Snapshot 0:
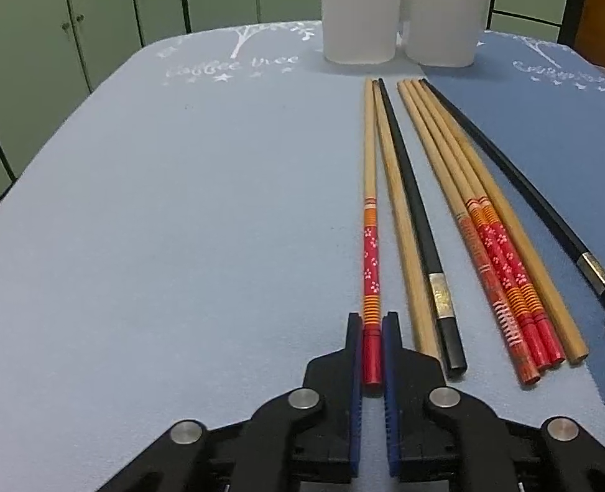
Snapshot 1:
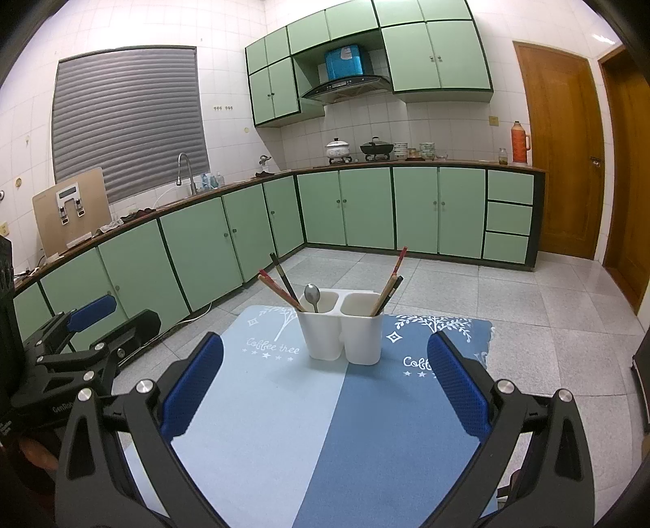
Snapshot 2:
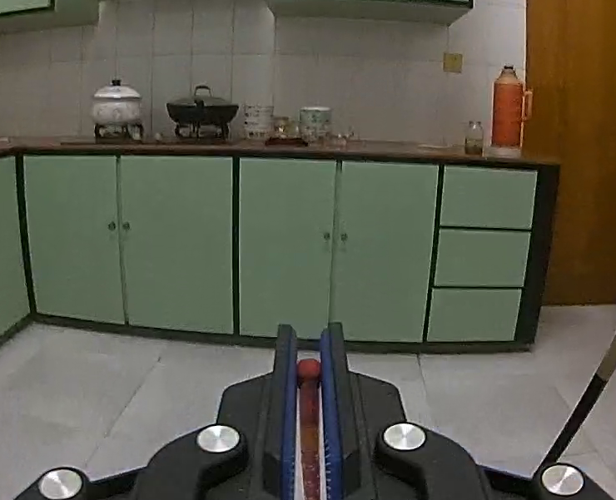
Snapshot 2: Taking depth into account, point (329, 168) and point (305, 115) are 233 millimetres apart.
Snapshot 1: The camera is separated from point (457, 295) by 1433 millimetres.
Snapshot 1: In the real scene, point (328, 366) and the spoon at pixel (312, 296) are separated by 140 millimetres, point to point.
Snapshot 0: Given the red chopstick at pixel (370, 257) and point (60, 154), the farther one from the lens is point (60, 154).
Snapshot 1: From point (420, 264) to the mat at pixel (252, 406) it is 1767 millimetres.
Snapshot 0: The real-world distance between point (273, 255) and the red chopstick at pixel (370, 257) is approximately 40 millimetres.
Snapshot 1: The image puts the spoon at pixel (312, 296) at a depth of 467 millimetres.
